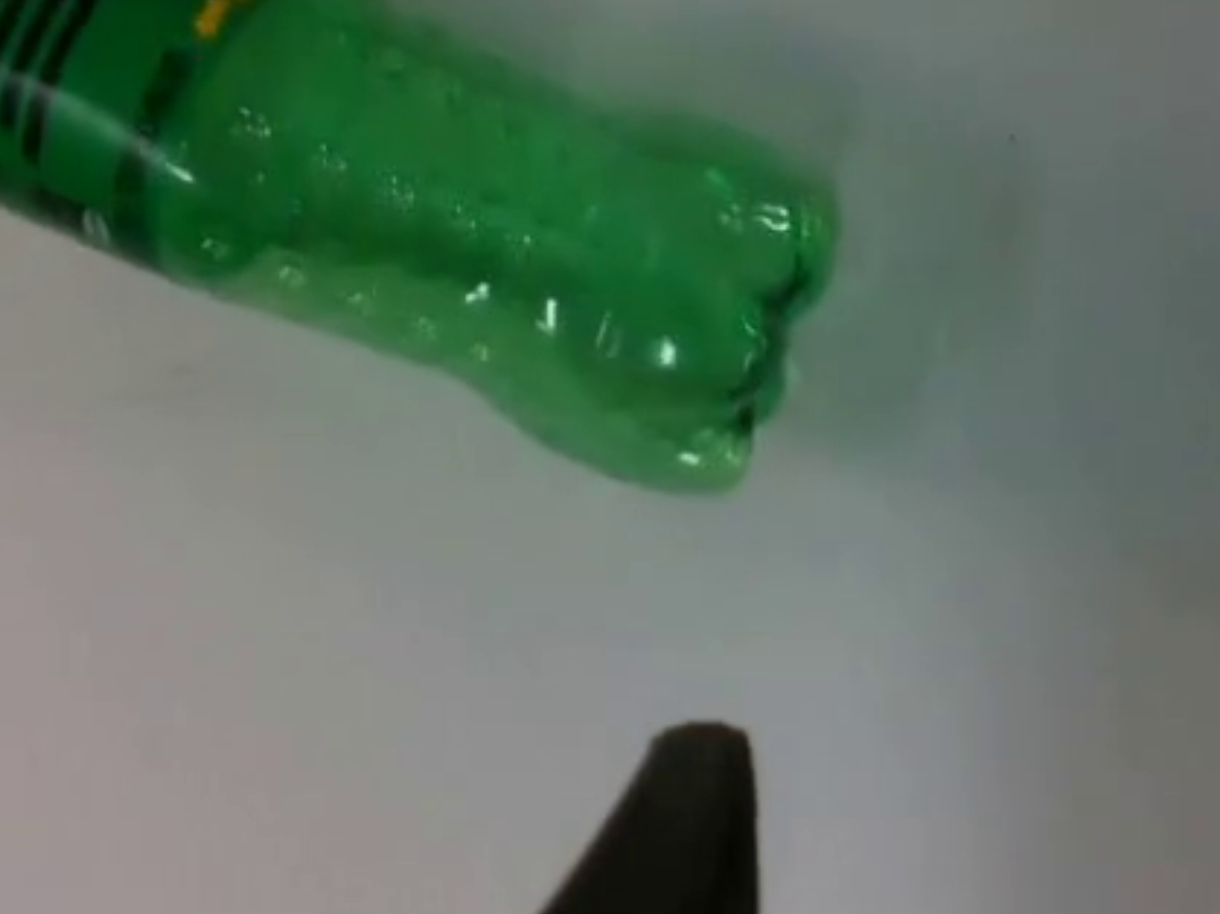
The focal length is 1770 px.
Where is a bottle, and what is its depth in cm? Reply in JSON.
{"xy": [161, 85], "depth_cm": 27.5}
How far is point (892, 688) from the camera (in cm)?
32.4
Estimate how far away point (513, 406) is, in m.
0.30
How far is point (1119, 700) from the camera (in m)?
0.32
